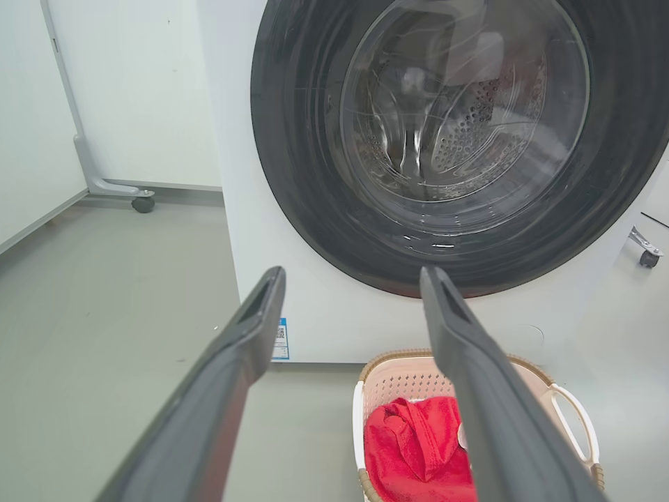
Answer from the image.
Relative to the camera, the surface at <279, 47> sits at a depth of 344 mm.
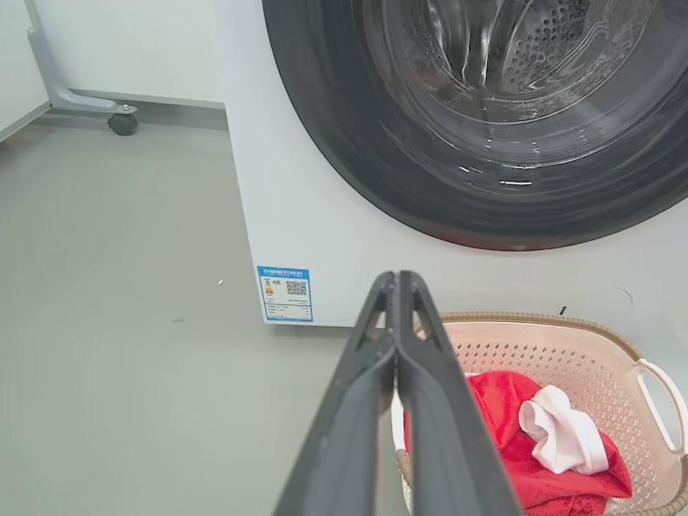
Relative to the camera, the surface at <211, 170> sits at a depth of 1068 mm.
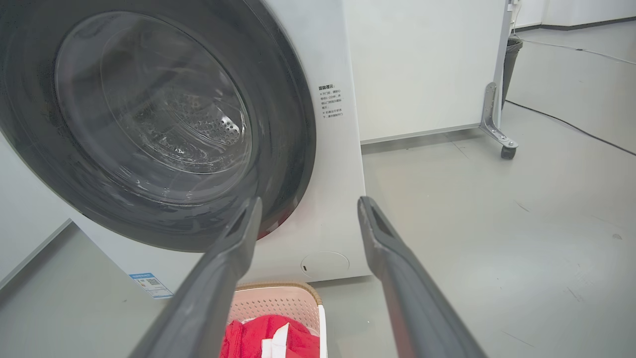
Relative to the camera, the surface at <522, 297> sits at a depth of 495 mm.
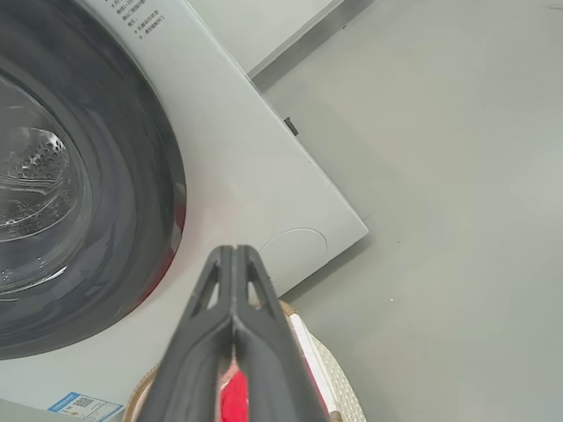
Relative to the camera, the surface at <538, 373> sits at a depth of 408 mm.
